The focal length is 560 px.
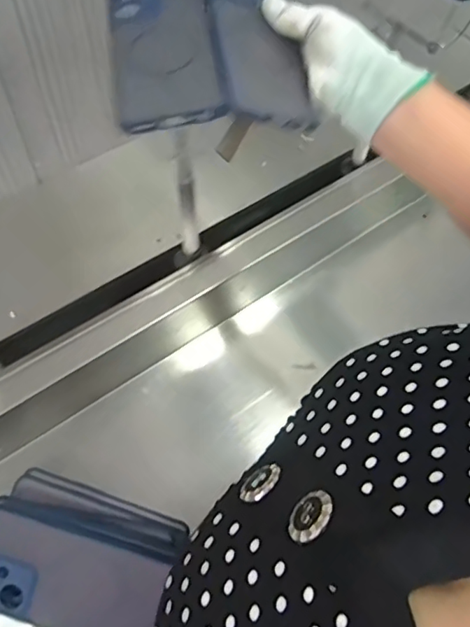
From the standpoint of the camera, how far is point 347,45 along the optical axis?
1.278 ft

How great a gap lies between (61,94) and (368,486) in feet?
1.82

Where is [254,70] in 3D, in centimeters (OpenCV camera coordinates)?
(1.5, -17.9, 39.7)

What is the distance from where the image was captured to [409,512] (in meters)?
0.24

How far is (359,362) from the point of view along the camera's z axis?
326 mm

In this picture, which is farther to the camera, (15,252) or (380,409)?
(15,252)

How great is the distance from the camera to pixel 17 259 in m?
0.70

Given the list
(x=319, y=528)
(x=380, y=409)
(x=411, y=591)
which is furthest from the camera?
(x=380, y=409)

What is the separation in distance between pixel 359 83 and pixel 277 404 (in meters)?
0.65

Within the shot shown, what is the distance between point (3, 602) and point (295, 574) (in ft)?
1.06

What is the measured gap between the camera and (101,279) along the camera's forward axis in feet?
2.52

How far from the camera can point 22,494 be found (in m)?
0.52

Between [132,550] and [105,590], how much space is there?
3.4cm

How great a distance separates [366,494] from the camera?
25.8cm

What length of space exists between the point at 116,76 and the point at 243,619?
1.117ft

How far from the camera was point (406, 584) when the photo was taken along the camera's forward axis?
0.23m

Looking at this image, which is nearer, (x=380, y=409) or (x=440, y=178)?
(x=380, y=409)

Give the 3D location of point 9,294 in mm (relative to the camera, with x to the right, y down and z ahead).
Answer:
(-285, -25, 699)

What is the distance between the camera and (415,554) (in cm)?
22.9

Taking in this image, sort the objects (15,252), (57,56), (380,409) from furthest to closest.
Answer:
(15,252)
(57,56)
(380,409)

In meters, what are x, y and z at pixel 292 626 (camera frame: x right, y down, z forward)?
(0.023, 0.126, 0.241)

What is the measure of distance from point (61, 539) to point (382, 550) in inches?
12.35

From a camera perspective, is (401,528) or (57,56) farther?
(57,56)
